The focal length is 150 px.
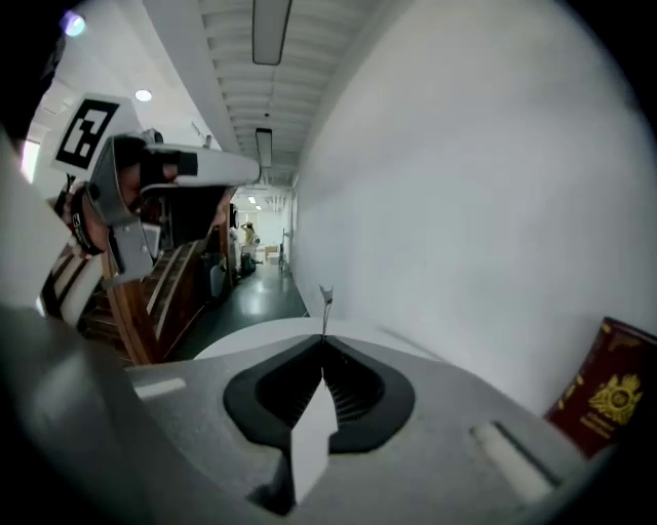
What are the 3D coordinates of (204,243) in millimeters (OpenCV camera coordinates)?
(-1576, -199, 1716)

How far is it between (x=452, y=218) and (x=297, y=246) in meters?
2.402

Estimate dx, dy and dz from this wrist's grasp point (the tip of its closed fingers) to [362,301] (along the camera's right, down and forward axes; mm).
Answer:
(175, 142, 566)

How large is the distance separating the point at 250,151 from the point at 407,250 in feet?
9.349

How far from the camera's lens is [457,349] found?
25.8cm

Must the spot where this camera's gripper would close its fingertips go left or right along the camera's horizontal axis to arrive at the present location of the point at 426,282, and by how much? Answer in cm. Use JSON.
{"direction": "right", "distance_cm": 27.3}

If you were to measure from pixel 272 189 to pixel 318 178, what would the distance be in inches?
108.97

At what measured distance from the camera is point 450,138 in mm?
252

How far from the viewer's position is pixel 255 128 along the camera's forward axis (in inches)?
61.51

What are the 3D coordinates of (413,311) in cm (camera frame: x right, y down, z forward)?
(25.4, 15.3, 40.1)

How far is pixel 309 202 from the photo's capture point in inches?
67.27

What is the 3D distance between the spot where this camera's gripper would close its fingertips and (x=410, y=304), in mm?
409

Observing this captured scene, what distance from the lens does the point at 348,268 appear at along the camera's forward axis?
0.810 m

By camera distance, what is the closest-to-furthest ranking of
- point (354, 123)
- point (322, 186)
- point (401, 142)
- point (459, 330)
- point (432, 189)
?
point (459, 330), point (432, 189), point (401, 142), point (354, 123), point (322, 186)

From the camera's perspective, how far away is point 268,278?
10.486ft

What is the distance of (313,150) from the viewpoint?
5.057 feet

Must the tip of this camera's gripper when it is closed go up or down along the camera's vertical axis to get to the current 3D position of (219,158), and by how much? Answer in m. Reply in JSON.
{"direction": "up", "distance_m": 0.129}

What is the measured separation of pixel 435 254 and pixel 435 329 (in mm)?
191

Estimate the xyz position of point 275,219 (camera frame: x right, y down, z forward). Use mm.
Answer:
(-1457, -1134, 4322)

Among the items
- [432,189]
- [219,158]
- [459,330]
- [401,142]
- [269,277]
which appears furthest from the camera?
[269,277]

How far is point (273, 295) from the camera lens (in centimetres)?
245.6

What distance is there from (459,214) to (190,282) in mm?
2141

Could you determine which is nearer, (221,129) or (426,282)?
(426,282)

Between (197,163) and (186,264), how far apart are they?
5.927 ft

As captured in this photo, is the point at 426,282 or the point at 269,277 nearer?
the point at 426,282

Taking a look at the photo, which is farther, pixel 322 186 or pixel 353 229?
pixel 322 186

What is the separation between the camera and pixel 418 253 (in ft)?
1.280
